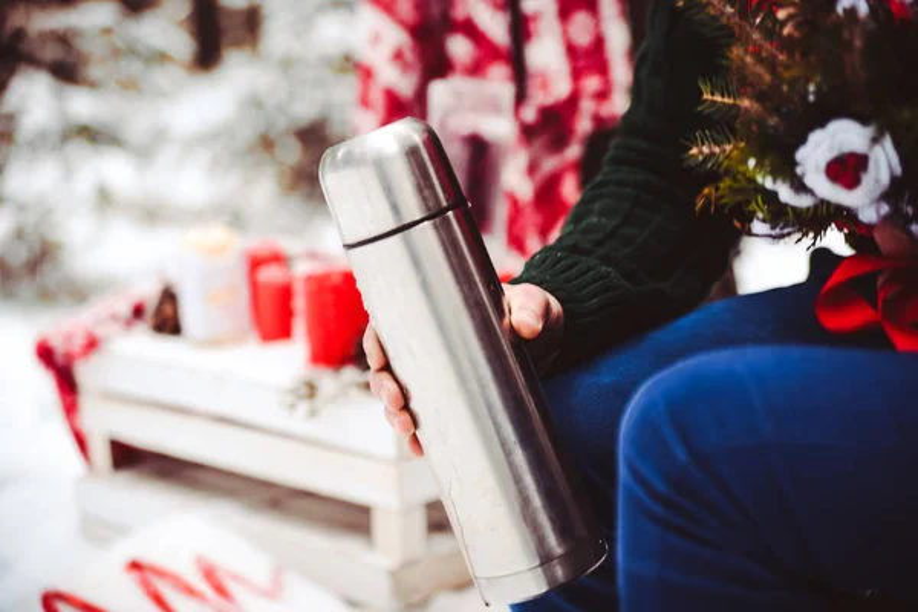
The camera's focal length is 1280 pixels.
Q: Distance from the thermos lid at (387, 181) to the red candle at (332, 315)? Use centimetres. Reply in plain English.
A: The thermos lid at (387, 181) lies at a distance from the red candle at (332, 315) of about 44.1 cm.
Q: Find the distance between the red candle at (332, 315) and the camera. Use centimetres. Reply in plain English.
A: Judging by eye, the red candle at (332, 315) is 121.1 cm from the camera.
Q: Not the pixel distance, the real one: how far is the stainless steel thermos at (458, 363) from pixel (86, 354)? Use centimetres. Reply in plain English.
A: The 3D distance between the stainless steel thermos at (458, 363) and pixel (86, 354) comes to 64.8 cm.
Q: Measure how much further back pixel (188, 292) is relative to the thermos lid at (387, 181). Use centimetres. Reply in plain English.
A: The front-to-back separation from the thermos lid at (387, 181) back to pixel (188, 292) is 53.2 cm.
